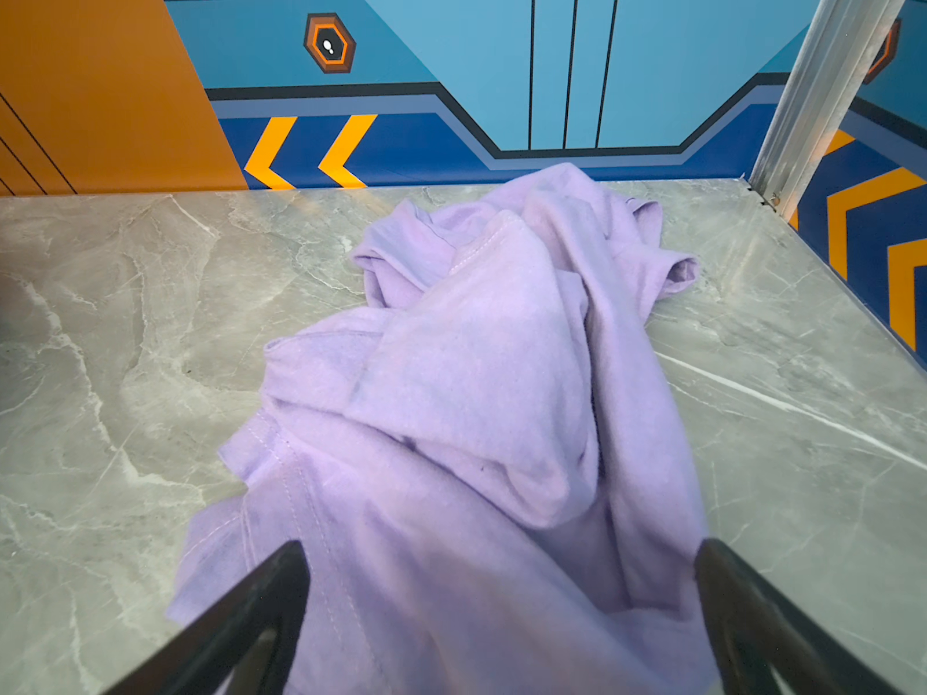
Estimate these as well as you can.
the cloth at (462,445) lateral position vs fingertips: 0.01 meters left
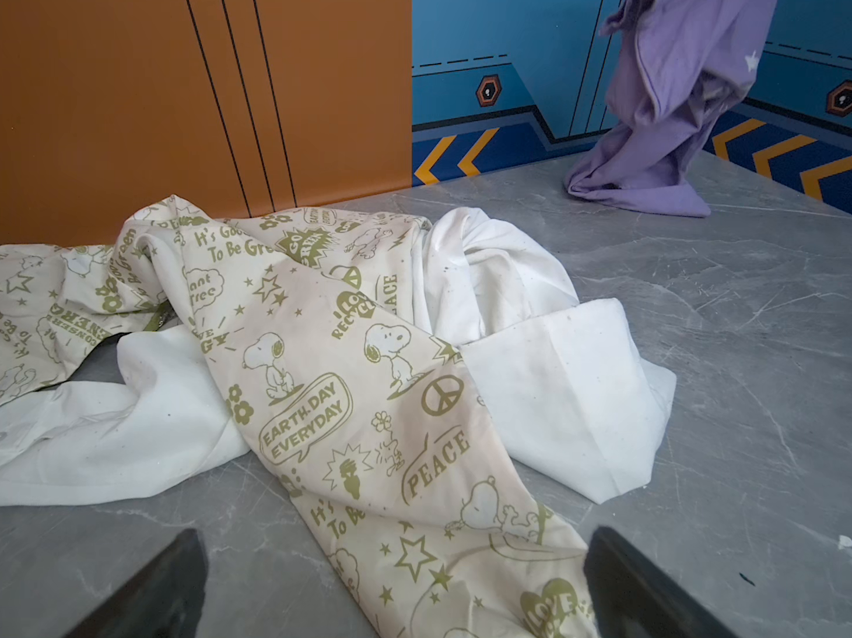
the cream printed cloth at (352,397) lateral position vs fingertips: 0.03 meters left
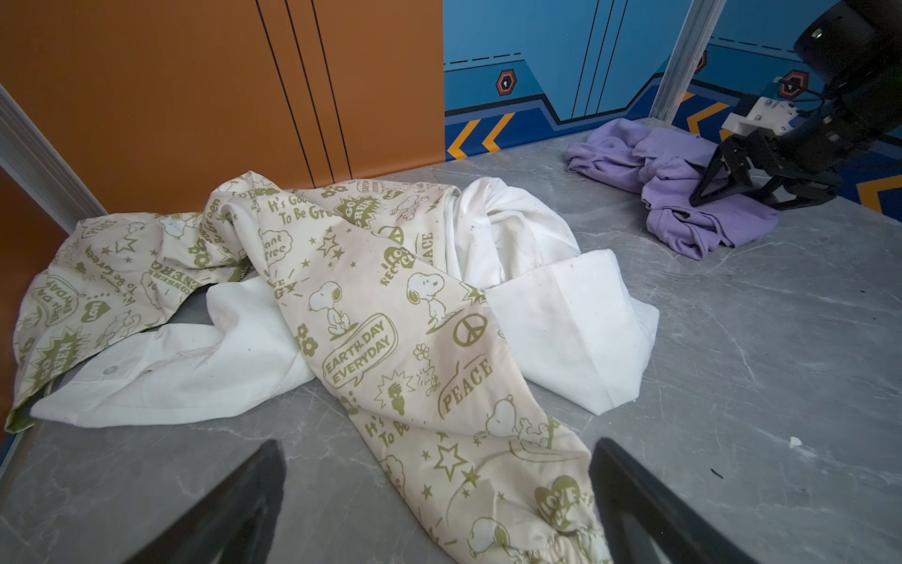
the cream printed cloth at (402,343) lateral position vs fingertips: 0.03 meters left
